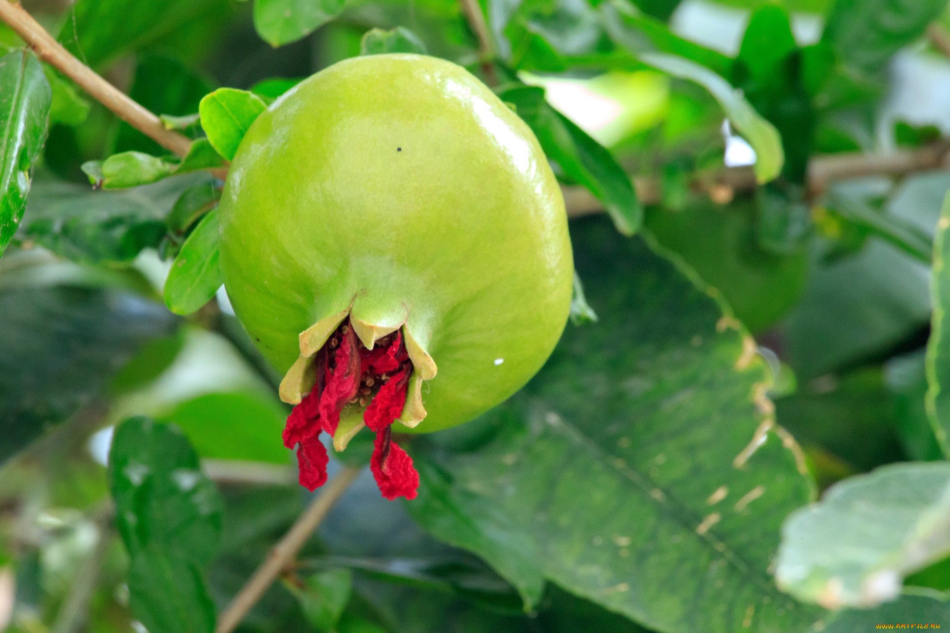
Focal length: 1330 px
From this vantage point, how far off is the dried red flower petal @ (340, 382)? approx. 0.268 m
Of the point at (200, 518) and the point at (381, 298), is the latter farther from the camera? (yes/no) no
Between the green pomegranate fruit @ (395, 255) and the dried red flower petal @ (340, 382), what's the distance? approx. 0.029 m
From the camera, how far is the green pomegranate fruit @ (395, 255)? approx. 0.260 m
Does the camera see the point at (411, 205) from a shorter distance than the point at (626, 503)? (yes/no) yes
